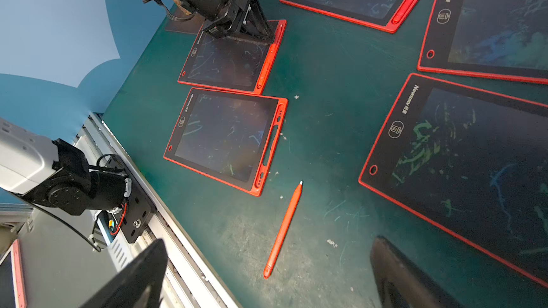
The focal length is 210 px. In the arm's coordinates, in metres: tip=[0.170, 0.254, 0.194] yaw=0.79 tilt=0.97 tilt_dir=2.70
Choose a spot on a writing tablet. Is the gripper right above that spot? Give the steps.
Writing tablet: pixel (467, 160)
Going straight down, the gripper lands at: (334, 242)
Error right in the picture ≈ 0.142 m
Error up in the picture ≈ 0.073 m
Picture right, in the arm's axes = (cos(yaw), sin(yaw)) = (cos(0.79), sin(0.79)) = (0.704, 0.710)
Picture up, in the arm's axes = (-sin(yaw), cos(yaw)) = (-0.710, 0.704)
Move = error right * picture right + error up * picture up = 0.142 * (0.704, 0.710) + 0.073 * (-0.710, 0.704) = (0.048, 0.152) m
Goal = tip + move = (0.170, 0.254) + (0.048, 0.152) = (0.218, 0.406) m
Length of the move = sqrt(0.048^2 + 0.152^2) = 0.159 m
Lined up (within 0.02 m)? 0.159 >= 0.02, so no
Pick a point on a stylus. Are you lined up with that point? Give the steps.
Stylus: pixel (277, 246)
Going straight down, the gripper lands at: (334, 242)
Error right in the picture ≈ -0.070 m
Error up in the picture ≈ -0.005 m
Picture right, in the arm's axes = (cos(yaw), sin(yaw)) = (cos(0.79), sin(0.79)) = (0.704, 0.710)
Picture up, in the arm's axes = (-sin(yaw), cos(yaw)) = (-0.710, 0.704)
Move = error right * picture right + error up * picture up = -0.070 * (0.704, 0.710) + (-0.005) * (-0.710, 0.704) = (-0.046, -0.053) m
Goal = tip + move = (0.170, 0.254) + (-0.046, -0.053) = (0.124, 0.201) m
Length of the move = sqrt((-0.046)^2 + (-0.053)^2) = 0.070 m
Lined up (within 0.02 m)? 0.070 >= 0.02, so no
